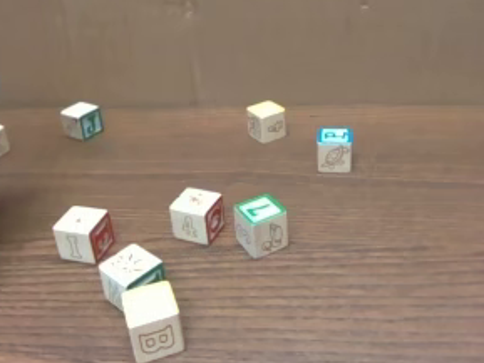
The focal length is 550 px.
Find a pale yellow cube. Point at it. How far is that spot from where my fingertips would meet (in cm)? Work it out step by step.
Where the fingertips would meet: at (237, 329), depth ≈ 9.5 cm
Pale yellow cube: at (151, 310), depth ≈ 31.1 cm
Forward = object depth - fingertip depth = 31.1 - 9.5 = 21.6 cm
Right of the fingertips ≈ -4.9 cm
Down from the fingertips ≈ 6.9 cm
Distance = sqrt(forward^2 + right^2 + down^2) = sqrt(21.6^2 + (-4.9)^2 + 6.9^2) = 23.2 cm
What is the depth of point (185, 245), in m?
0.41
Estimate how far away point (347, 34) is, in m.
0.58
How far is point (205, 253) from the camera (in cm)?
40.1
